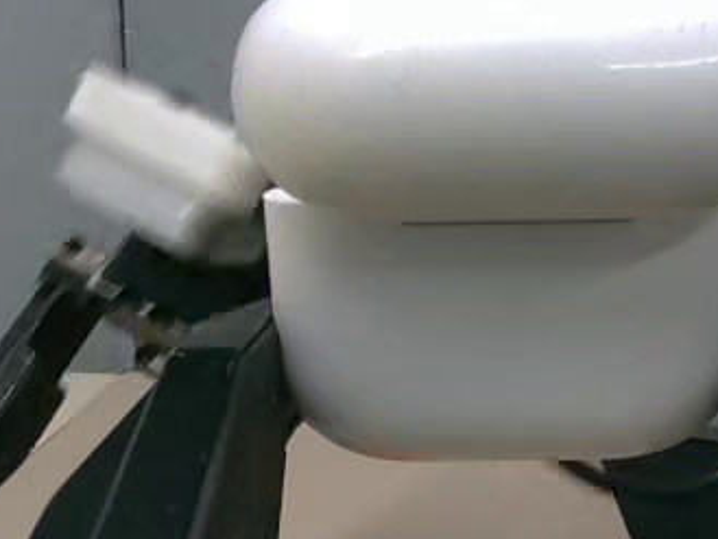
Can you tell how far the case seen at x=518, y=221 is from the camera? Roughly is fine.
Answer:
0.08 m, roughly.
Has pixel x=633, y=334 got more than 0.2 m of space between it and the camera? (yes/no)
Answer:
no
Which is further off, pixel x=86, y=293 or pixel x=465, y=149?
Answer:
I'd go with pixel x=86, y=293.
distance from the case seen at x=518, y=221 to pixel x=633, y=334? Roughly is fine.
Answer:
Roughly 0.02 m.
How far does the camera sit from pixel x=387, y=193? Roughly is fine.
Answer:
Estimated at 0.08 m.
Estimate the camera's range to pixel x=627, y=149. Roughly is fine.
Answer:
0.07 m, roughly.
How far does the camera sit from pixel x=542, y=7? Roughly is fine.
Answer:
I'd estimate 0.07 m.
